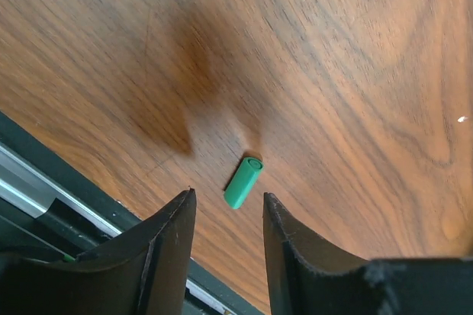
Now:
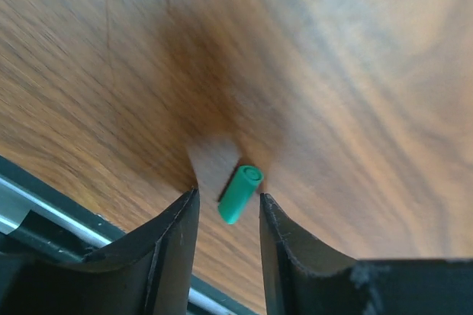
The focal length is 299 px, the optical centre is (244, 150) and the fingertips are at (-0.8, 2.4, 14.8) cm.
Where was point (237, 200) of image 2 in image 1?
[241, 188]
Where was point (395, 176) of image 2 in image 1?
[374, 170]
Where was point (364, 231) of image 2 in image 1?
[349, 222]
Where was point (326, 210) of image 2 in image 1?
[317, 201]
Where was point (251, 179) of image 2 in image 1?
[254, 168]
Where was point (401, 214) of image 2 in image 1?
[381, 206]
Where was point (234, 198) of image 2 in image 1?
[238, 187]
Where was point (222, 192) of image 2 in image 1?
[228, 182]
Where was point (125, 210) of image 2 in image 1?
[142, 197]
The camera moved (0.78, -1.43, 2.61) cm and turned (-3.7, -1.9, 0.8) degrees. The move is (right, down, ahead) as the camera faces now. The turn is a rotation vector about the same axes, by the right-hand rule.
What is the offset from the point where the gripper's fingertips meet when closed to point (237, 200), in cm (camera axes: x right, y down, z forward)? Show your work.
In image 1: (241, 188)
Lens distortion: small
Without the rotation = (241, 188) rotated by (3.7, 1.9, -0.8) degrees = (251, 168)
Shift in y = 168 − 200 = -32 px
Pixels from centre = 168 − 150 = 18 px
Depth = (focal length × move down − pixels from centre × move ahead) / shift = (299 × (-1.43) − 18 × 2.61) / (-32) = (-427.57 − 46.98) / (-32) = -474.55 / (-32) = 14.8 cm
Right of the camera = (x − centre x) × depth / focal length = (237 − 244) × 14.8 / 299 = -0.3 cm
Down from the camera = (y − centre y) × depth / focal length = (200 − 150) × 14.8 / 299 = 2.5 cm
Offset = (right, down, depth) − fingertips = (-0.3, 2.5, 14.8) − (-0.8, 2.4, 14.8) = (0.5, 0.1, 0.0) cm
Between the fingers? yes
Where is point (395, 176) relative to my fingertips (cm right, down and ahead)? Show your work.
In image 1: (374, 170)
Lens distortion: small
Without the rotation = (374, 170) rotated by (3.7, 1.9, -0.8) degrees = (386, 149)
Shift in y = 149 − 176 = -27 px
Pixels from centre = 149 − 150 = -1 px
Depth = (focal length × move down − pixels from centre × move ahead) / shift = (299 × (-1.43) − (-1) × 2.61) / (-27) = (-427.57 − (-2.61)) / (-27) = -424.96 / (-27) = 15.7 cm
Right of the camera = (x − centre x) × depth / focal length = (395 − 244) × 15.7 / 299 = 7.9 cm
Down from the camera = (y − centre y) × depth / focal length = (176 − 150) × 15.7 / 299 = 1.4 cm
Offset = (right, down, depth) − fingertips = (7.9, 1.4, 15.7) − (-0.8, 2.4, 14.8) = (8.7, -1.0, 0.9) cm
Between the fingers? no
